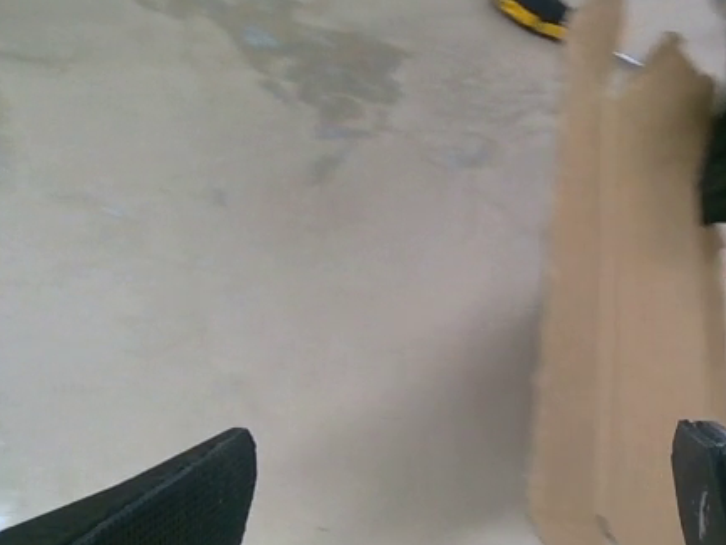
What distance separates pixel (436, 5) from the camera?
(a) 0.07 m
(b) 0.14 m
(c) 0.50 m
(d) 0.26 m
c
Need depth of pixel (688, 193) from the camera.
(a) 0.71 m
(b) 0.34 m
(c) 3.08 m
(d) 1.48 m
b
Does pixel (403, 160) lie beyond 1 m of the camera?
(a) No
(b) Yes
a
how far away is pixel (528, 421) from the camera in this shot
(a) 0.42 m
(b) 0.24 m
a
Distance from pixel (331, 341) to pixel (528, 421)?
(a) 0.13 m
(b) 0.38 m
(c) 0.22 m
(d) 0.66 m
a
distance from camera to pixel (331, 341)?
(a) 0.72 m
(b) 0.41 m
b
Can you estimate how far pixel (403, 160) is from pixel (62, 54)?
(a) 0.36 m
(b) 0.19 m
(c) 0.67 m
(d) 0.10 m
b
